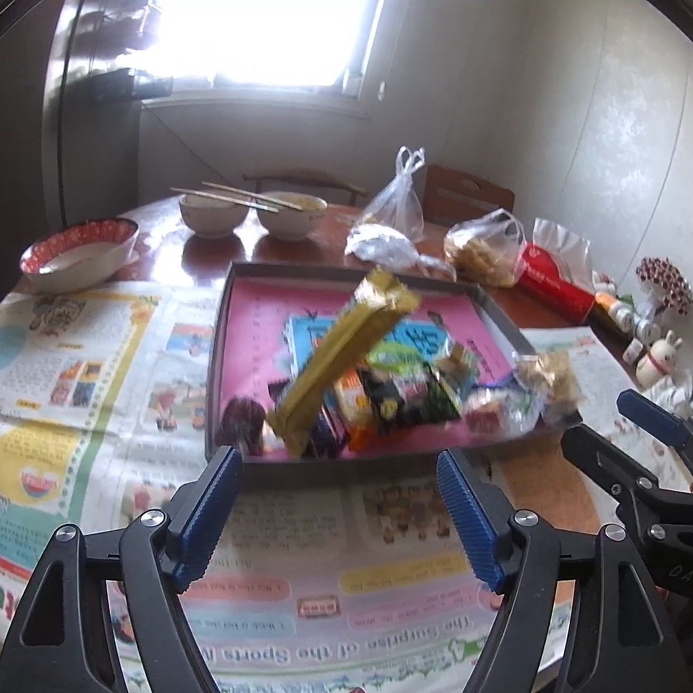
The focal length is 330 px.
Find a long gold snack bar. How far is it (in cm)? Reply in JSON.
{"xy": [345, 357], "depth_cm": 17.4}
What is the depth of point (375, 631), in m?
0.135
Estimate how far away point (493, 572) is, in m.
0.060
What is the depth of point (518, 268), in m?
0.504
